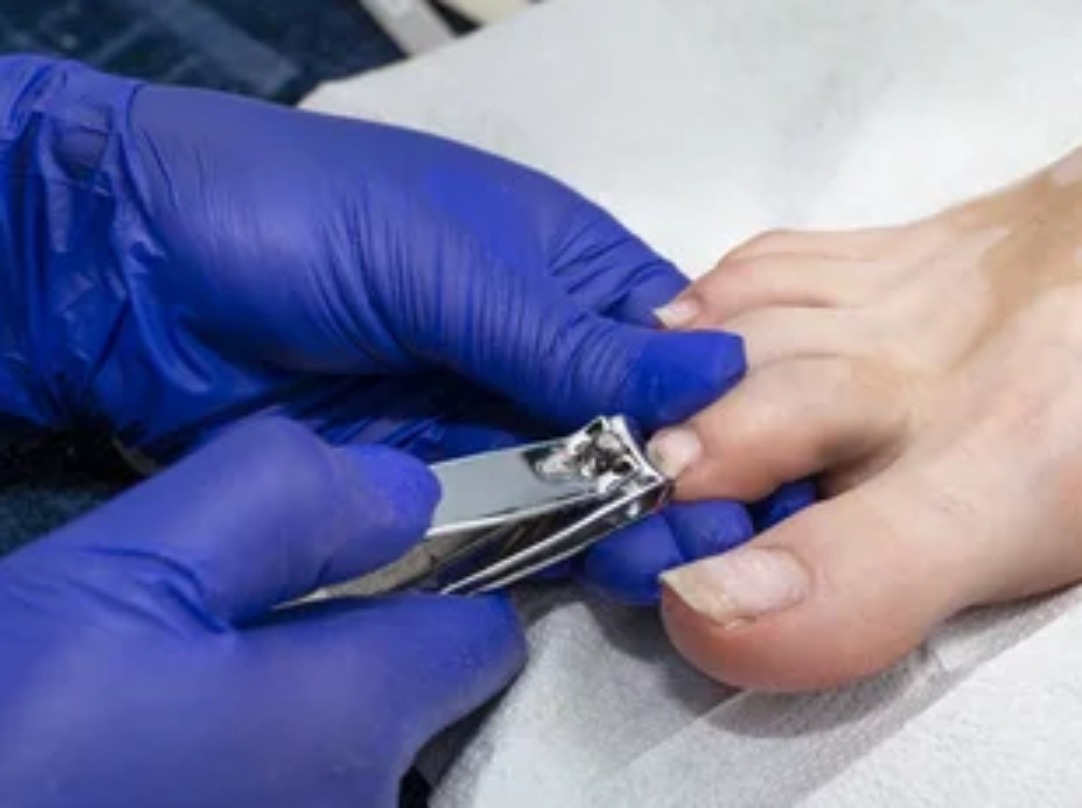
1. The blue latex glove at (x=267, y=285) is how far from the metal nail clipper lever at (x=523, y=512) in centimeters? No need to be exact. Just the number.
8
